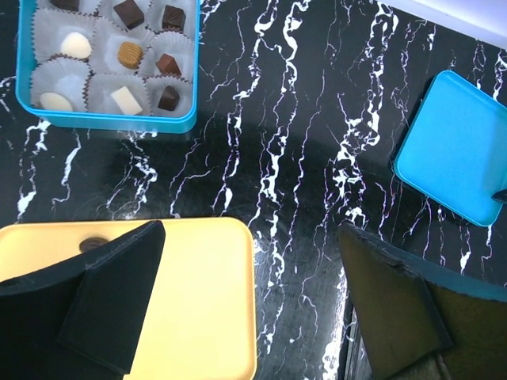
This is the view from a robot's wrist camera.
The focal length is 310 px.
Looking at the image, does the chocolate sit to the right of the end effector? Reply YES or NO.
NO.
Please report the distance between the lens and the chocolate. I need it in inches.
Roughly 14.5 inches.
